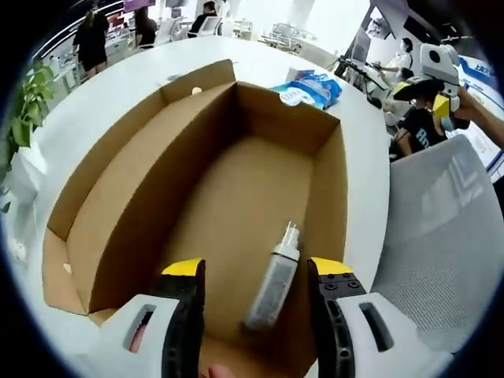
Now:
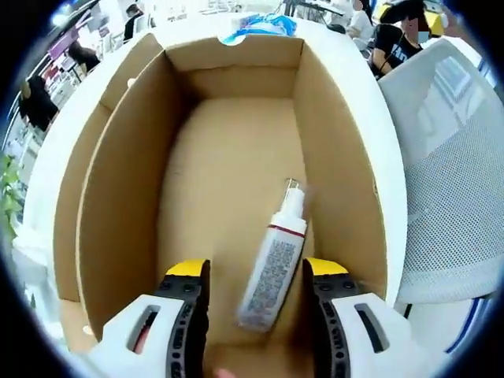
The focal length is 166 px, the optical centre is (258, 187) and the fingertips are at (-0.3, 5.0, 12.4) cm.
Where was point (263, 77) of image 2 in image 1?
[298, 135]
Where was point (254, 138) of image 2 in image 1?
[275, 181]
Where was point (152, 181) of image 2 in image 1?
[181, 189]
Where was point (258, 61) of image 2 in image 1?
[299, 122]
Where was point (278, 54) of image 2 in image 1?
[316, 124]
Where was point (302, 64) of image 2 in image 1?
[330, 140]
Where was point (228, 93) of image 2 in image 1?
[268, 135]
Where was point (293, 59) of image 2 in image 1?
[325, 131]
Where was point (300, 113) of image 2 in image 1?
[315, 174]
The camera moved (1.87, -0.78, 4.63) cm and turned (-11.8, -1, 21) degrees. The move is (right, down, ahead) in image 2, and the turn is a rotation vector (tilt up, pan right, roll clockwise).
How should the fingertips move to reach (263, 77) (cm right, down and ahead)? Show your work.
Match in image 1: (298, 135)
Lens distortion: too large to triangulate
Depth by eye ≈ 16.6 cm
Right of the camera ≈ 0.6 cm
Down from the camera ≈ -13.0 cm
From the fingertips = (right, down, depth) - fingertips = (0.6, -13.0, 16.6) - (-0.3, 5.0, 12.4) = (0.9, -18.0, 4.2) cm
Between the fingers? no
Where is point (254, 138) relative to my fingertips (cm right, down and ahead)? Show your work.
Match in image 1: (275, 181)
Lens distortion: small
Corrected for the turn = (275, 181) rotated by (11.8, 1, -21) degrees = (269, 140)
Disparity in x = 269 - 254 = 15 px
Pixels from centre = 269 - 258 = 11 px
Depth = (focal length * move right - pixels from centre * move ahead) / disparity = (166 * 1.87 - 11 * 4.63) / 15 = (310.42 - 50.93) / 15 = 259.49 / 15 = 17.3 cm
Right of the camera = (x - centre x) * depth / focal length = (254 - 258) * 17.3 / 166 = -0.4 cm
Down from the camera = (y - centre y) * depth / focal length = (138 - 187) * 17.3 / 166 = -5.1 cm
From the fingertips = (right, down, depth) - fingertips = (-0.4, -5.1, 17.3) - (-0.3, 5.0, 12.4) = (-0.1, -10.1, 4.9) cm
Between the fingers? no
